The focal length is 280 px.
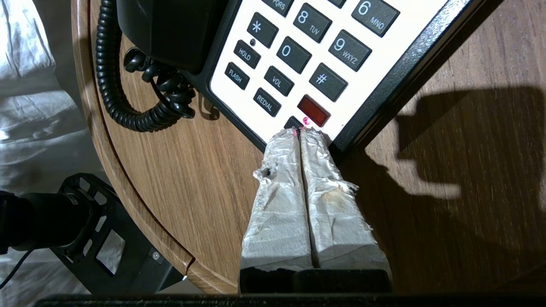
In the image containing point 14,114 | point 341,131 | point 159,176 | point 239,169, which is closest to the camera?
point 341,131

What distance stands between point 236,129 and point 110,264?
0.44 metres

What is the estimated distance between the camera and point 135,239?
449 millimetres

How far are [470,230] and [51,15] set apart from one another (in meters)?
0.52

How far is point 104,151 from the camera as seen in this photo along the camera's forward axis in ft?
0.86

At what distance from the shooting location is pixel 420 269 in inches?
5.75

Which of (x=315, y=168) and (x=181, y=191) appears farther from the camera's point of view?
(x=181, y=191)

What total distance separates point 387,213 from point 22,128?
1.793 ft

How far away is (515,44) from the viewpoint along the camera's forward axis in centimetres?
11.3

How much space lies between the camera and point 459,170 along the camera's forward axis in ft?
0.43

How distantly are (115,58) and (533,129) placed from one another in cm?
28.0

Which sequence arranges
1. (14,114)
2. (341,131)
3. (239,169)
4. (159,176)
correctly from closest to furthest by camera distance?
(341,131)
(239,169)
(159,176)
(14,114)

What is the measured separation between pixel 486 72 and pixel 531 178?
51mm

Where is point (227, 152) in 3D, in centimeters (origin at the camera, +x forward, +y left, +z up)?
(19.4, 3.3, 0.3)

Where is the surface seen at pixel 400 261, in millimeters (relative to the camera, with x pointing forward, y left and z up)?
(150, -70, -58)

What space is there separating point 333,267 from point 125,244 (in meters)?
0.49

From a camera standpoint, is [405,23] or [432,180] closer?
[405,23]

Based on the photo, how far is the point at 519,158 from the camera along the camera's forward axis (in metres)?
0.12

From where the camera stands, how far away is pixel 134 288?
44.9 centimetres

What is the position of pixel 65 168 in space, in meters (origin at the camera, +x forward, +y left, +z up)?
(0.538, 0.416, -0.024)

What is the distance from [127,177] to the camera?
258mm

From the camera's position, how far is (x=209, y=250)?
0.717 ft

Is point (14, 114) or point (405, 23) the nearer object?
point (405, 23)
